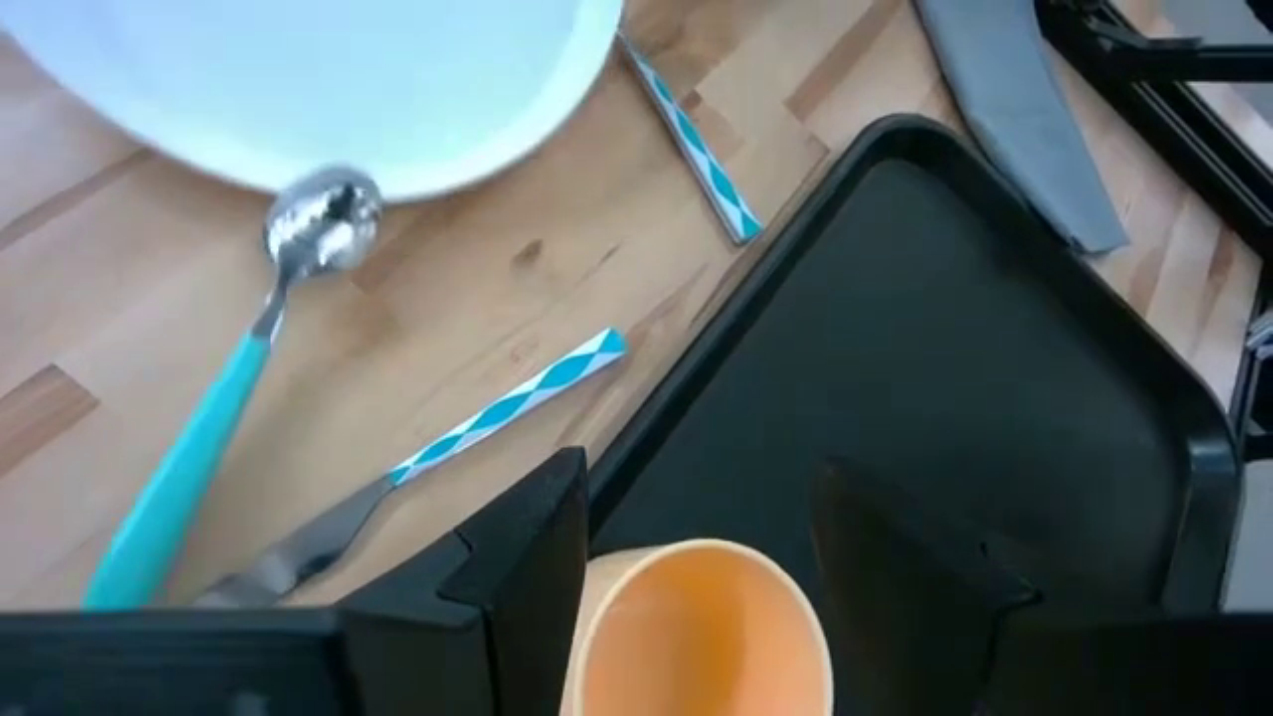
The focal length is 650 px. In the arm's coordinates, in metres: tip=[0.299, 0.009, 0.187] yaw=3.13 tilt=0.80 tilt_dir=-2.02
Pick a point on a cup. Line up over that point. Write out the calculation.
Cup: pixel (701, 643)
Where the gripper would land: (491, 556)
Offset right in the image ≈ 0.083 m
Offset up in the image ≈ -0.034 m
Image right, in the arm's axes = (cos(yaw), sin(yaw)) = (cos(3.13), sin(3.13)) = (-1.000, 0.012)
Image up, in the arm's axes = (-sin(yaw), cos(yaw)) = (-0.012, -1.000)
Move = offset right × image right + offset up × image up = 0.083 × (-1.000, 0.012) + (-0.034) × (-0.012, -1.000) = (-0.083, 0.035) m
Target = tip + move = (0.299, 0.009) + (-0.083, 0.035) = (0.216, 0.044) m
Length of the move = √((-0.083)² + 0.035²) = 0.090 m
Lined up already (within 0.02 m)? 0.090 ≥ 0.02, so no
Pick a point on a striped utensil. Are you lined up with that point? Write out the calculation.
Striped utensil: pixel (744, 227)
Where the gripper would land: (491, 556)
Offset right in the image ≈ 0.124 m
Offset up in the image ≈ 0.179 m
Image right, in the arm's axes = (cos(yaw), sin(yaw)) = (cos(3.13), sin(3.13)) = (-1.000, 0.012)
Image up, in the arm's axes = (-sin(yaw), cos(yaw)) = (-0.012, -1.000)
Move = offset right × image right + offset up × image up = 0.124 × (-1.000, 0.012) + 0.179 × (-0.012, -1.000) = (-0.126, -0.178) m
Target = tip + move = (0.299, 0.009) + (-0.126, -0.178) = (0.173, -0.169) m
Length of the move = √((-0.126)² + (-0.178)²) = 0.218 m
Lined up (within 0.02 m)? 0.218 ≥ 0.02, so no
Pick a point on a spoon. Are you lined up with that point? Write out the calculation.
Spoon: pixel (325, 211)
Where the gripper would land: (491, 556)
Offset right in the image ≈ -0.085 m
Offset up in the image ≈ 0.136 m
Image right, in the arm's axes = (cos(yaw), sin(yaw)) = (cos(3.13), sin(3.13)) = (-1.000, 0.012)
Image up, in the arm's axes = (-sin(yaw), cos(yaw)) = (-0.012, -1.000)
Move = offset right × image right + offset up × image up = -0.085 × (-1.000, 0.012) + 0.136 × (-0.012, -1.000) = (0.083, -0.137) m
Target = tip + move = (0.299, 0.009) + (0.083, -0.137) = (0.382, -0.128) m
Length of the move = √(0.083² + (-0.137)²) = 0.160 m
Lined up (within 0.02 m)? 0.160 ≥ 0.02, so no
